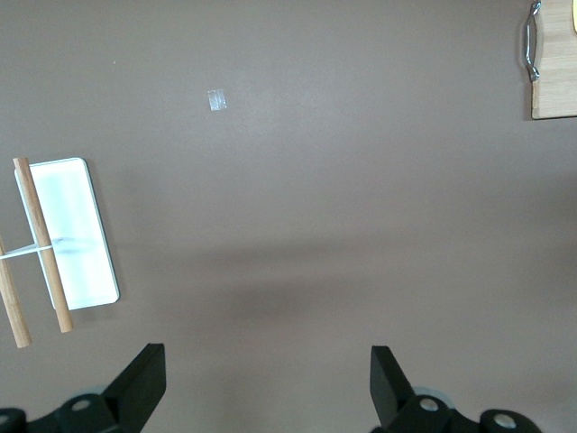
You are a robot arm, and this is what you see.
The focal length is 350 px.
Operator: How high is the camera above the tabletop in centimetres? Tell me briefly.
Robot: The camera is at 57.5 cm.
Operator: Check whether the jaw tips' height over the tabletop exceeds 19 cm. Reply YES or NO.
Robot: YES
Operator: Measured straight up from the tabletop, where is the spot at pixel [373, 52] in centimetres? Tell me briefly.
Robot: Its height is 0.0 cm.
